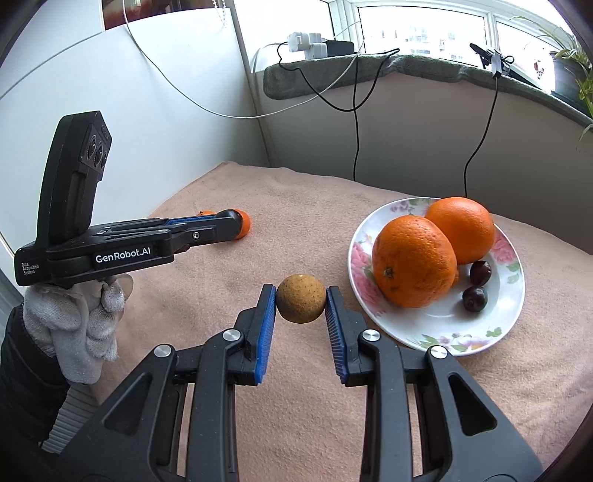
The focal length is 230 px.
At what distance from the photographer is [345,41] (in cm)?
35.6

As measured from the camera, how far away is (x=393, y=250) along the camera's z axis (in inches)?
5.78

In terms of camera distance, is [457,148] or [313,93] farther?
[313,93]

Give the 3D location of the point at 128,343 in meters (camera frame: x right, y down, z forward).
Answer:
(-0.191, 0.124, 0.182)

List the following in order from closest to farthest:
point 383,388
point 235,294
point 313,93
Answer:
point 383,388, point 235,294, point 313,93

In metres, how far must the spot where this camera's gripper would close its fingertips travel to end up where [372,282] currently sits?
0.080

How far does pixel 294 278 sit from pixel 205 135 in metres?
0.437

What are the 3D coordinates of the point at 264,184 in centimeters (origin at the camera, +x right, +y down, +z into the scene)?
(-5.5, -8.1, 37.0)

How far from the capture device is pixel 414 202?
232 millimetres

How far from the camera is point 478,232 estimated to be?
149mm

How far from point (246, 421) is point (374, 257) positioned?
0.163m

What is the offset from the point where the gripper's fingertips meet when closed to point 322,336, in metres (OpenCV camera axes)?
(0.020, 0.048, 0.045)

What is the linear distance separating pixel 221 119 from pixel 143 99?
197mm

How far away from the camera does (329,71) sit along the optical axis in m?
0.354

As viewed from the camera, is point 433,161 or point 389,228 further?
point 433,161

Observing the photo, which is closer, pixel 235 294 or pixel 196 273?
pixel 235 294

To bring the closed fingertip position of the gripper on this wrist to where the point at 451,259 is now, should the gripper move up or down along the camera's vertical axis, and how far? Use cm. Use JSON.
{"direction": "up", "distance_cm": 1.9}

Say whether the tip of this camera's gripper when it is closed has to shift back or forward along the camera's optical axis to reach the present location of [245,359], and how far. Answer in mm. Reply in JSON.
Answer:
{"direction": "back", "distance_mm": 61}

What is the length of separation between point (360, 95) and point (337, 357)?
1.389 ft

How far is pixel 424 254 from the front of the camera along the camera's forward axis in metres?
0.130

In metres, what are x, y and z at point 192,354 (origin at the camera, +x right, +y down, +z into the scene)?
(-0.038, 0.043, 0.067)

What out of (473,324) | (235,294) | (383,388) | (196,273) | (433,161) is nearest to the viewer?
(383,388)

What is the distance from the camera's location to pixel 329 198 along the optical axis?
1.011ft

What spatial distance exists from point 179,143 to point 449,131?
0.500m

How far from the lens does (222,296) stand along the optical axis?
22.2cm

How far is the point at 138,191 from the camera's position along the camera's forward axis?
338 mm

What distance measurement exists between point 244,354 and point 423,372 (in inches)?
2.47
